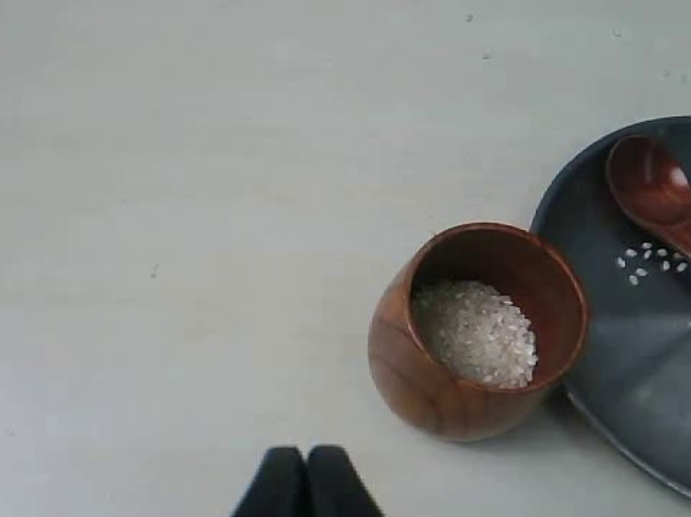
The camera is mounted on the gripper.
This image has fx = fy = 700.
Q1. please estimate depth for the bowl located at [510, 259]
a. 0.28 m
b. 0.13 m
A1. a

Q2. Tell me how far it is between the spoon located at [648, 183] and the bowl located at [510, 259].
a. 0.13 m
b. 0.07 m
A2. a

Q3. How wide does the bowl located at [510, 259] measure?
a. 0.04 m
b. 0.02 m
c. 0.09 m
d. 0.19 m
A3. c

